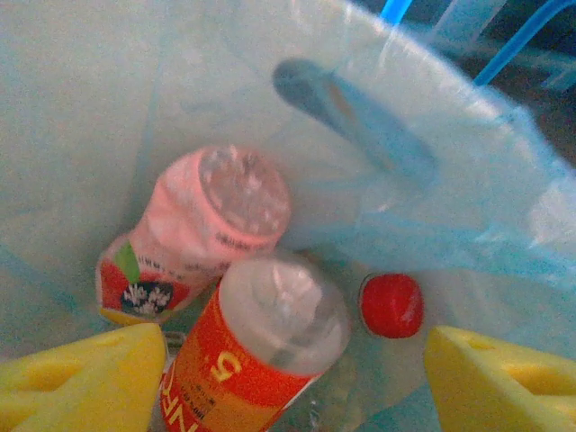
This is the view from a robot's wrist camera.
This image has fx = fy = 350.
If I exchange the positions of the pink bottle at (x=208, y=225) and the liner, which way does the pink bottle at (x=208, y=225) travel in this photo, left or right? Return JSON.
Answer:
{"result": "right"}
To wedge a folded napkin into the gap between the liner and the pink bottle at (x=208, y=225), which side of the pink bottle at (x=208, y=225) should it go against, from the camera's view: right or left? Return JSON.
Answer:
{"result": "right"}
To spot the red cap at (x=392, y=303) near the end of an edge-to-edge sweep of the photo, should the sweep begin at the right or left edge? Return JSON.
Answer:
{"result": "left"}
